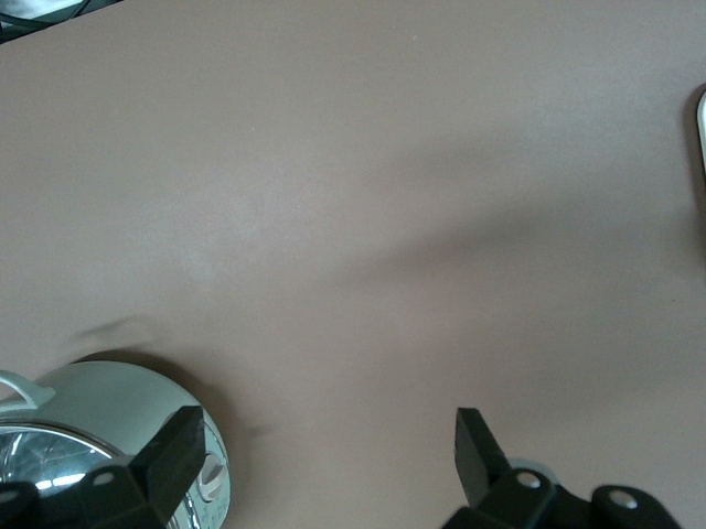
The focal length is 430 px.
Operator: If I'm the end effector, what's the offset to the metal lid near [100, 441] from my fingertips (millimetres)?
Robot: 190 to the left, 87 down, 161 forward
